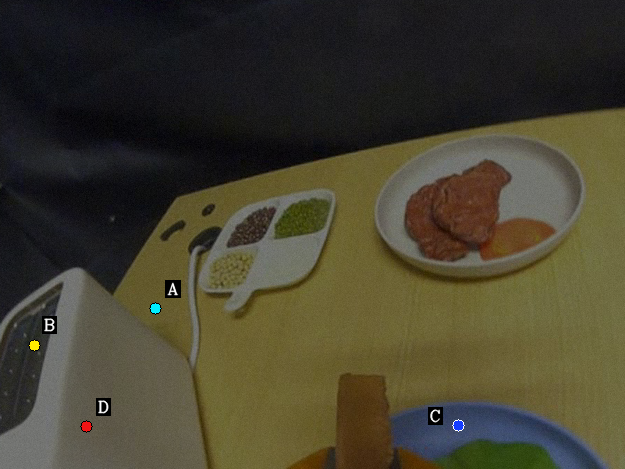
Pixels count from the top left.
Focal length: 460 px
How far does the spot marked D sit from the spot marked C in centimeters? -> 22.4
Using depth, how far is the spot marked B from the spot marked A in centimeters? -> 25.4
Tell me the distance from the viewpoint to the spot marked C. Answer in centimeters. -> 24.4
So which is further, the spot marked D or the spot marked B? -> spot marked B
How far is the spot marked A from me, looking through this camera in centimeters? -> 53.5
